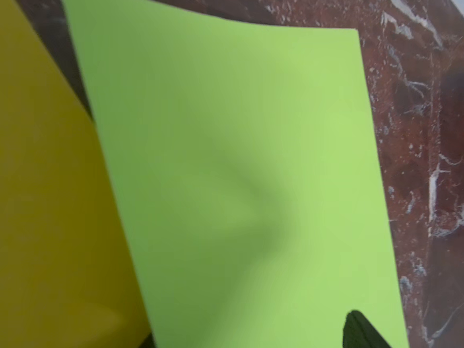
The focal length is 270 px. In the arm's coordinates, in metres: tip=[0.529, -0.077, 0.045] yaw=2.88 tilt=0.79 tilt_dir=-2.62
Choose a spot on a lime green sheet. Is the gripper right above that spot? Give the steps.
Lime green sheet: pixel (232, 109)
Where the gripper would land: (239, 305)
Error right in the image ~ -0.003 m
Error up in the image ~ 0.075 m
Image right, in the arm's axes = (cos(yaw), sin(yaw)) = (cos(2.88), sin(2.88)) = (-0.966, 0.259)
Image up, in the arm's axes = (-sin(yaw), cos(yaw)) = (-0.259, -0.966)
Move = error right * image right + error up * image up = -0.003 * (-0.966, 0.259) + 0.075 * (-0.259, -0.966) = (-0.017, -0.073) m
Target = tip + move = (0.529, -0.077) + (-0.017, -0.073) = (0.512, -0.150) m
Length of the move = sqrt((-0.017)**2 + (-0.073)**2) = 0.075 m
Lined up (within 0.02 m)? 0.075 >= 0.02, so no
